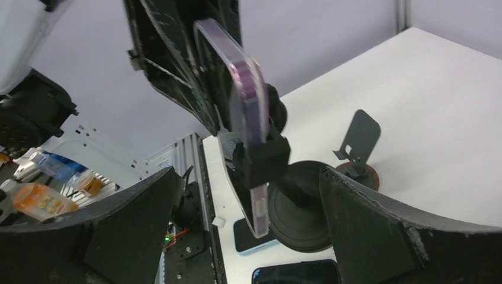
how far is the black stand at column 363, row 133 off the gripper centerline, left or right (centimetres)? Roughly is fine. That's 19 centimetres right.
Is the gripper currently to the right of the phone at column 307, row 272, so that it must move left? No
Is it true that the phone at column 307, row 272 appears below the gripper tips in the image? Yes.
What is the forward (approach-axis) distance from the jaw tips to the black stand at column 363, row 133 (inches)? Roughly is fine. Something like 8 inches.
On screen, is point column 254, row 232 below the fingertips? Yes.
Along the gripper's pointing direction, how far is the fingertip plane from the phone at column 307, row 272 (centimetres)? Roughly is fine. It's 2 centimetres.
